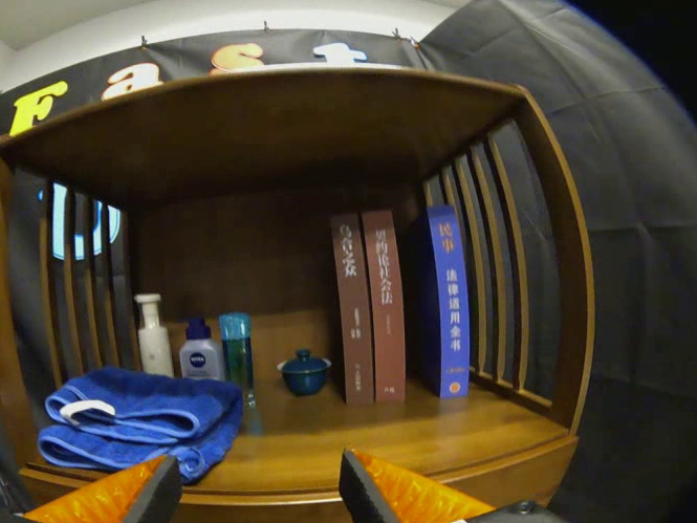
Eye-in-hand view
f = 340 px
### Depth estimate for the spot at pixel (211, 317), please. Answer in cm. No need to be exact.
53 cm

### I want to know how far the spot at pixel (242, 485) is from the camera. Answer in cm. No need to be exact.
20 cm

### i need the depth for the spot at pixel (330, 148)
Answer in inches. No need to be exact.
17 in

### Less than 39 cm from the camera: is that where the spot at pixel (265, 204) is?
no

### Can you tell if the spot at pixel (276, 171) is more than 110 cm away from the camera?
no

